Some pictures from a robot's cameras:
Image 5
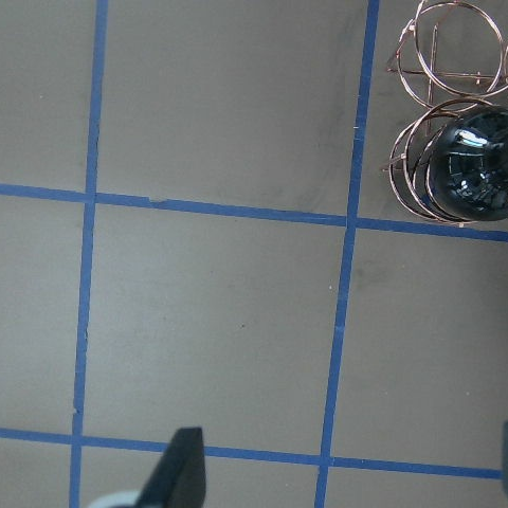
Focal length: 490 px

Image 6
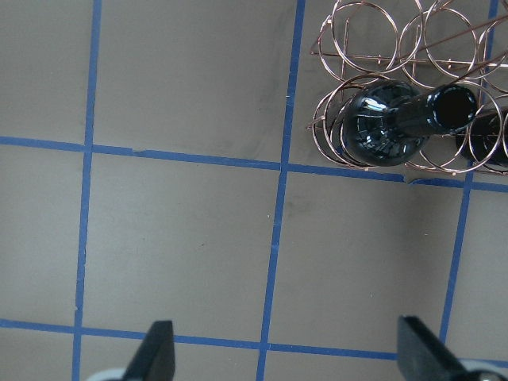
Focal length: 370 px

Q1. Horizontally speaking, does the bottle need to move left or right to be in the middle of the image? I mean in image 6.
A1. Left.

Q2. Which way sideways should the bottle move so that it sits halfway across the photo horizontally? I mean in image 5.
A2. Left.

